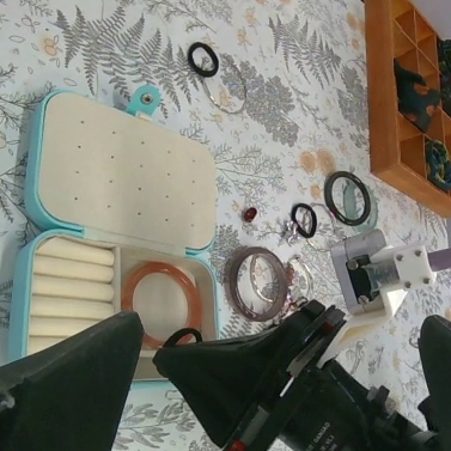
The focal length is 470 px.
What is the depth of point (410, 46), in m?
0.80
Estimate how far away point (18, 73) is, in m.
0.34
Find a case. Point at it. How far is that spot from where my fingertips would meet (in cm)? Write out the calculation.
Where the fingertips would meet: pixel (273, 324), depth ≈ 14.9 cm
Case: pixel (117, 182), depth ≈ 36.4 cm
Forward = object depth − fingertip depth = 36.4 − 14.9 = 21.5 cm
Right of the fingertips ≈ -12.8 cm
Down from the fingertips ≈ -8.4 cm
Total distance = √(forward² + right² + down²) = √(21.5² + (-12.8)² + (-8.4)²) = 26.4 cm
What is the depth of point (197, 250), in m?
0.41
